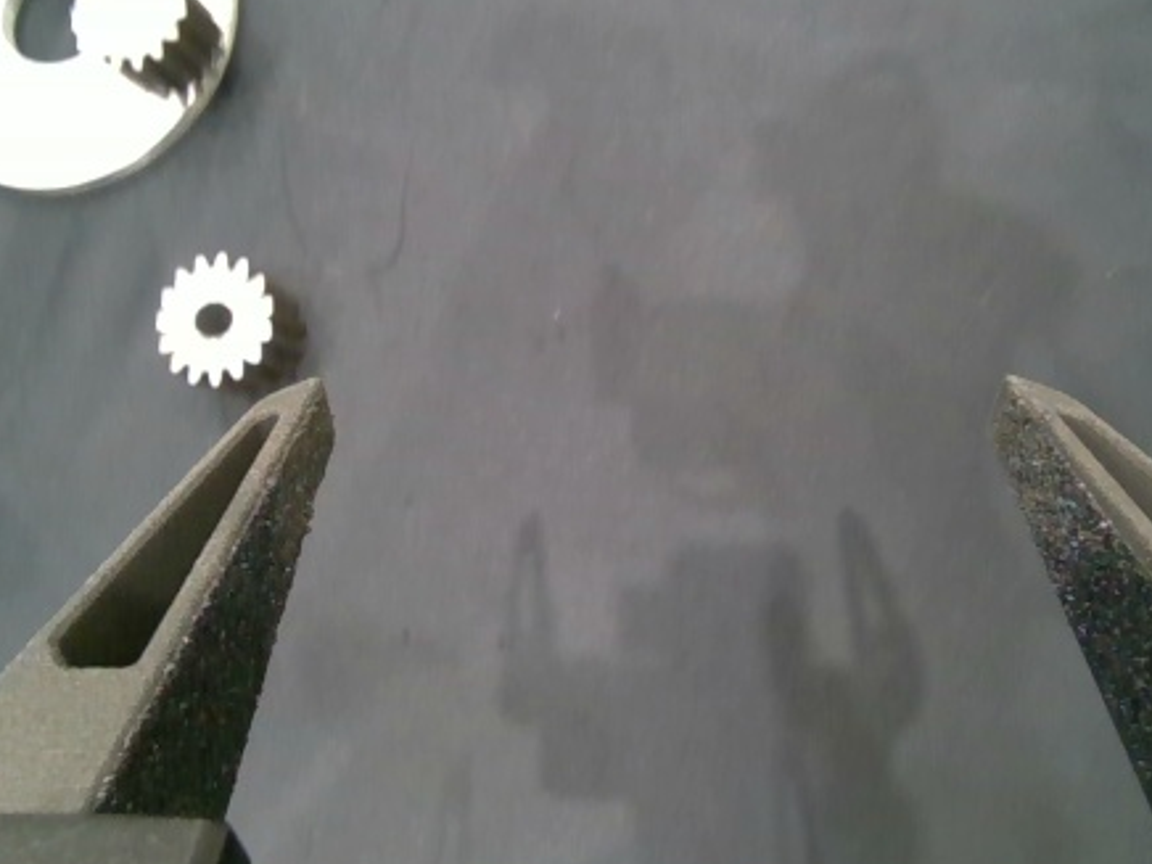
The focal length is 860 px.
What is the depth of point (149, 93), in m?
0.316
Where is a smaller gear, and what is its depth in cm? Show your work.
Position in the image: (233, 334)
Endpoints: (157, 319), (299, 319)
Size in pixels = 299 − 157 = 142 px
Real size ≈ 4.6 cm
Distance from the camera = focal length × real size / size in pixels = 860 × 4.6 / 142 = 27.9 cm
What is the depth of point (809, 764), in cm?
26.8
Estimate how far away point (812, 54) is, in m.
0.291
